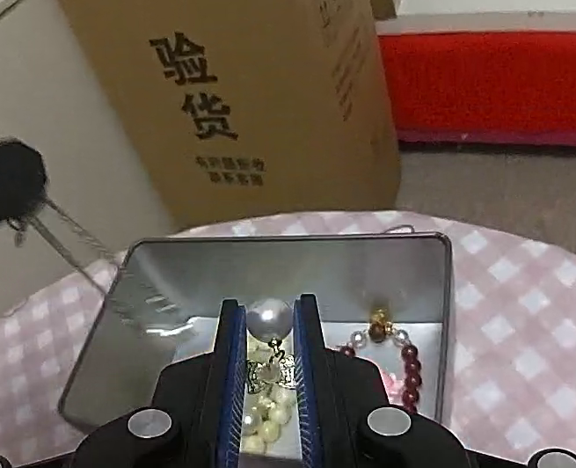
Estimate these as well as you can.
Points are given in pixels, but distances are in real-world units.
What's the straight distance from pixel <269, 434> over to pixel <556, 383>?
Roughly 13.1 cm.

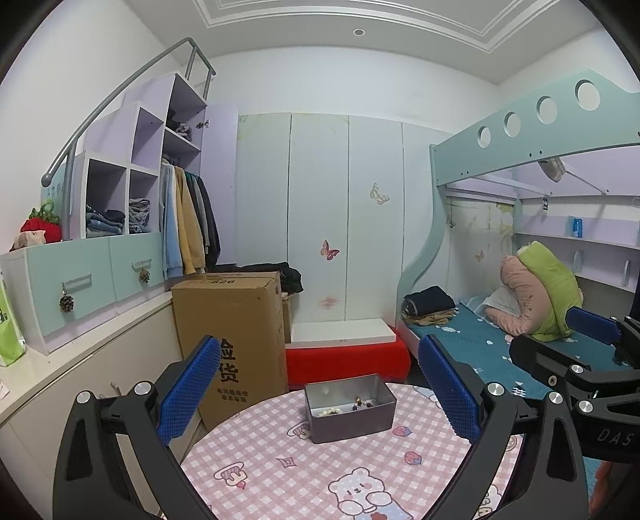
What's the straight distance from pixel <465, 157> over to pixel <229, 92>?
Roughly 171.1 cm.

